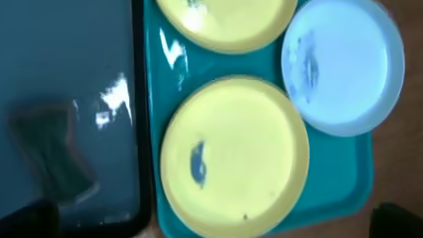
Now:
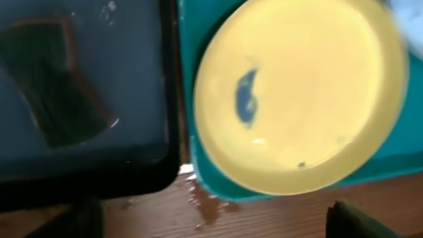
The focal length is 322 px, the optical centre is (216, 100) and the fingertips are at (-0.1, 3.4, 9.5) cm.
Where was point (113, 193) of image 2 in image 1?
out of view
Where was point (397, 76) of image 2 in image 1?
[304, 144]
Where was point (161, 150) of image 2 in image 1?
[134, 207]
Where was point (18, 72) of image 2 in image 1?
[31, 144]
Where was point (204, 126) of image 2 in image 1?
[168, 187]
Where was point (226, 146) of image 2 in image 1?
[185, 203]
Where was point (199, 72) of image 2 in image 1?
[163, 145]
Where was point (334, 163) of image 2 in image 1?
[268, 214]
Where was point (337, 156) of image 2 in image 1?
[270, 208]
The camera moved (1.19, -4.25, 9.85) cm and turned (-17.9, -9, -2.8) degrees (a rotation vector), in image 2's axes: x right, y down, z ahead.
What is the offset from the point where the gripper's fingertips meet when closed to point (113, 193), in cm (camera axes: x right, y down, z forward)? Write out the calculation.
Match in image 1: out of view, so can't triangulate
Estimated depth ~ 25.7 cm
Right of the camera = (x - centre x) * depth / focal length = (113 - 216) * 25.7 / 322 = -8.2 cm
Down from the camera = (y - centre y) * depth / focal length = (193 - 100) * 25.7 / 322 = 7.4 cm
Offset = (right, down, depth) - fingertips = (-8.2, 7.4, 25.7) - (-0.1, 3.4, 9.5) = (-8.1, 4.0, 16.2) cm
Between the fingers? no
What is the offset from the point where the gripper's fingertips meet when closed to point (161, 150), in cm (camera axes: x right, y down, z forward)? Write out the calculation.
Match in image 1: (134, 207)
Lens distortion: small
With the camera's turn undone = (134, 207) rotated by (17.9, 9, 2.8) degrees = (187, 99)
Parallax in y = 99 - 150 = -51 px
Pixels from centre = 99 - 100 = -1 px
Depth = (focal length * move down - pixels from centre * move ahead) / parallax = (322 * (-4.25) - (-1) * 9.85) / (-51) = (-1368.5 - (-9.85)) / (-51) = -1358.65 / (-51) = 26.6 cm
Right of the camera = (x - centre x) * depth / focal length = (161 - 216) * 26.6 / 322 = -4.5 cm
Down from the camera = (y - centre y) * depth / focal length = (150 - 100) * 26.6 / 322 = 4.1 cm
Offset = (right, down, depth) - fingertips = (-4.5, 4.1, 26.6) - (-0.1, 3.4, 9.5) = (-4.4, 0.7, 17.1) cm
Between the fingers? no
